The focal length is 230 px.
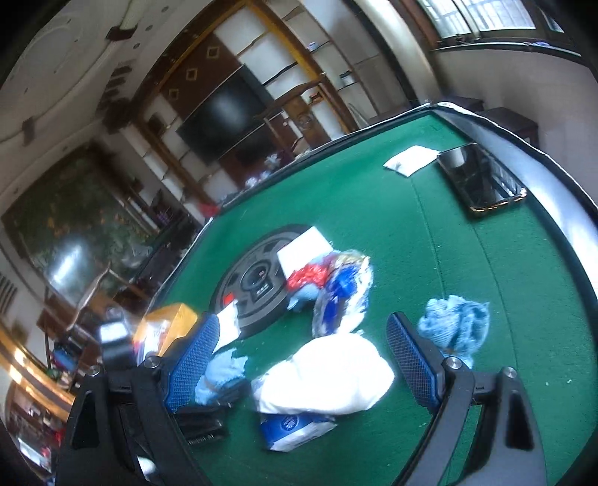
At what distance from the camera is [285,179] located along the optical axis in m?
0.670

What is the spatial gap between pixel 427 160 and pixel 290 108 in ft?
3.136

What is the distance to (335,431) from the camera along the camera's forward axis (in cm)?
13.9

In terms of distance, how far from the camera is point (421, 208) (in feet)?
0.847

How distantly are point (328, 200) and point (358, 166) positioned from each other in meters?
0.112

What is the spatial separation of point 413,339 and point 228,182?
306.1 cm

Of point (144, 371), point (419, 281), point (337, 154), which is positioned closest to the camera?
point (144, 371)

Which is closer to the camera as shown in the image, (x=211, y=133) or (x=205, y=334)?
(x=205, y=334)

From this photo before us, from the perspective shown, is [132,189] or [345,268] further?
[132,189]

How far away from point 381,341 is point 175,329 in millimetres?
318

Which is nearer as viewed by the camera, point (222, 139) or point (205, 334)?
point (205, 334)

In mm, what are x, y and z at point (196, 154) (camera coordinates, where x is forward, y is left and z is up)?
(2464, 1300, 1226)

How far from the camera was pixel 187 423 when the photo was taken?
5.11 inches

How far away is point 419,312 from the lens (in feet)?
0.572

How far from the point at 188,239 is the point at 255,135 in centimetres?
133.7

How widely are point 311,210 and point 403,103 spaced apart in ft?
6.597

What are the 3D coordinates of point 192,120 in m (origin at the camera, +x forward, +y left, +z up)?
(2.122, 1.248, 1.541)

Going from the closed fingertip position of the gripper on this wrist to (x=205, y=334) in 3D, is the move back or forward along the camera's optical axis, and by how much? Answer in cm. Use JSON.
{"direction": "back", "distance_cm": 3.3}

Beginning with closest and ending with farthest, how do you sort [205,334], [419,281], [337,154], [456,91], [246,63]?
[205,334], [419,281], [337,154], [456,91], [246,63]

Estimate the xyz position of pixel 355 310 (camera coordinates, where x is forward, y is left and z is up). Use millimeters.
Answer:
(192, -47, -49)

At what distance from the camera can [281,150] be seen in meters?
2.395

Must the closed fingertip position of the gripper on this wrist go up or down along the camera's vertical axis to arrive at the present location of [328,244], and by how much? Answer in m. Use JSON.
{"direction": "up", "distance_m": 0.048}

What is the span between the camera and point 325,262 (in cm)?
24.1

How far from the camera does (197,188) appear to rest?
2.879 meters

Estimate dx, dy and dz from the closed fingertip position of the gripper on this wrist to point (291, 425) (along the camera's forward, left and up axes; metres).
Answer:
(0.007, 0.008, -0.090)

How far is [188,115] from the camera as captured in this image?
214.9cm

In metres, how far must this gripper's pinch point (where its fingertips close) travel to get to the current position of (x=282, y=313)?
0.150
